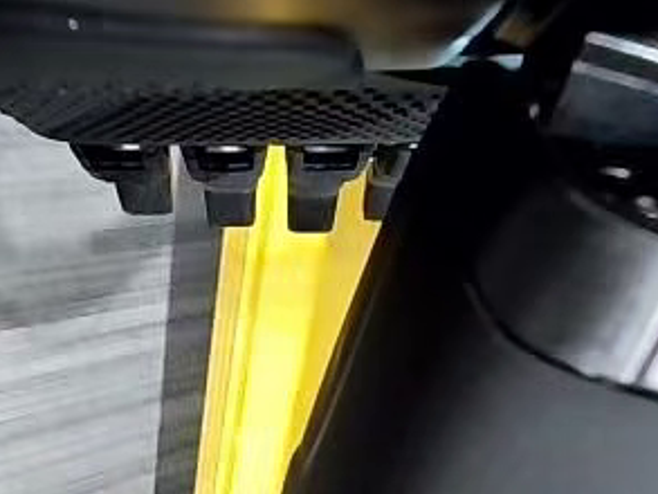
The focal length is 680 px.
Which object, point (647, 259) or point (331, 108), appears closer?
point (647, 259)

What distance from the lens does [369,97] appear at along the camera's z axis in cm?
8.6

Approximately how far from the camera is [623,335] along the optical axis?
0.049 meters

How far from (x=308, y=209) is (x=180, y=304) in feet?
2.200

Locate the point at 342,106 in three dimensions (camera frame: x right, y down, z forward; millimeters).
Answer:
(2, -18, 89)

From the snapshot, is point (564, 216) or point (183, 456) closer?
point (564, 216)

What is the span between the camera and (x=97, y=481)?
0.849 m

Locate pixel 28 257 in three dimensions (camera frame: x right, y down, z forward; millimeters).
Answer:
(-313, 12, 688)

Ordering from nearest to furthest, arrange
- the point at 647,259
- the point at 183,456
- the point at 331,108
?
the point at 647,259, the point at 331,108, the point at 183,456

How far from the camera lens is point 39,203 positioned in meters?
0.678

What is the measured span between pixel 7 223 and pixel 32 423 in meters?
0.251

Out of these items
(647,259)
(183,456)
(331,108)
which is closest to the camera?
(647,259)

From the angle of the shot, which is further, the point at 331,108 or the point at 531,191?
the point at 331,108

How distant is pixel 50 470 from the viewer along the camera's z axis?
80.2 cm

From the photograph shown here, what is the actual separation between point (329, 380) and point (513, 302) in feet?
0.087

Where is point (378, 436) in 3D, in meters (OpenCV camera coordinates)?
(0.004, 0.017, 0.061)

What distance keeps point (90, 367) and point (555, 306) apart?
31.59 inches

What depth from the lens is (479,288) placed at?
0.175 feet

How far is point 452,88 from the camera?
62mm

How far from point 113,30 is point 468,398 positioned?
0.131ft

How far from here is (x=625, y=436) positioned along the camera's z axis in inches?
2.08

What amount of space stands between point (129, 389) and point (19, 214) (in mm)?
271

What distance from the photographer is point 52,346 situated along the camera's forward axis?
2.443ft
